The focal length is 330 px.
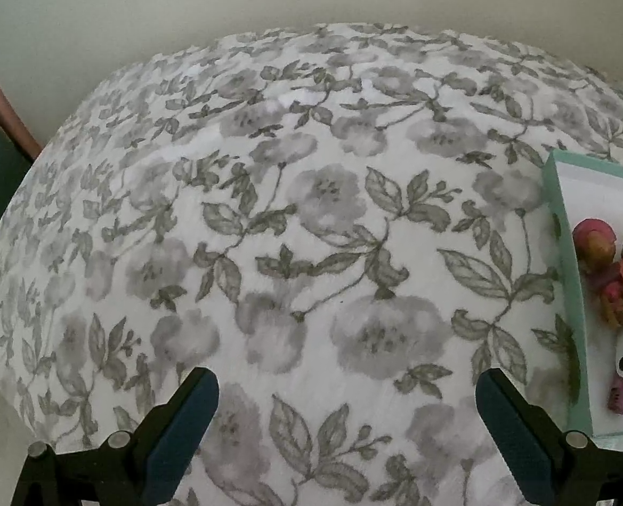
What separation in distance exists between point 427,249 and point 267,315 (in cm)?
12.3

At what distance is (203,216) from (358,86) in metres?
0.220

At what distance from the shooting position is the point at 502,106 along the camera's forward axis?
11.01 inches

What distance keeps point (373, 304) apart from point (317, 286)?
0.041 meters

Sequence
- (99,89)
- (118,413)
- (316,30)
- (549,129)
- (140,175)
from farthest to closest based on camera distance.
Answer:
(99,89), (316,30), (140,175), (549,129), (118,413)

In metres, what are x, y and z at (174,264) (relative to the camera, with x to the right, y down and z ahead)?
(-0.118, 0.008, 0.265)

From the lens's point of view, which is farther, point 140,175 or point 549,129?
point 140,175

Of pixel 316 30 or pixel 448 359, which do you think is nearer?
pixel 448 359

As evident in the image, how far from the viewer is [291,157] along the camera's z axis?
0.297m

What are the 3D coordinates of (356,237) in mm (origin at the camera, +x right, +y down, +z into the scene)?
(33, -12, 241)

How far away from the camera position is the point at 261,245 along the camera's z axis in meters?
0.255

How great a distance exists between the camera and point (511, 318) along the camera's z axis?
0.187 meters

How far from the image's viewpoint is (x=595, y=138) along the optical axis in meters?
0.244

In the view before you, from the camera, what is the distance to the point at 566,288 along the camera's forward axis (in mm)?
179

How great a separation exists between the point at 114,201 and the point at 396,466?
0.379 m

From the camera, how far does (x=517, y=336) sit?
180 millimetres

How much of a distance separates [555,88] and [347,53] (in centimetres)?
27.9

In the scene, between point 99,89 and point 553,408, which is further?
point 99,89

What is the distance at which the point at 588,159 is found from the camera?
0.663ft

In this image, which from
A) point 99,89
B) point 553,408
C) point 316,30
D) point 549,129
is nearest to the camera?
point 553,408

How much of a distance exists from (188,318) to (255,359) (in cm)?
6.6

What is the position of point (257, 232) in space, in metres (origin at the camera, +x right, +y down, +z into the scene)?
(-0.043, -0.017, 0.262)

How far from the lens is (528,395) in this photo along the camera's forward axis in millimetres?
159
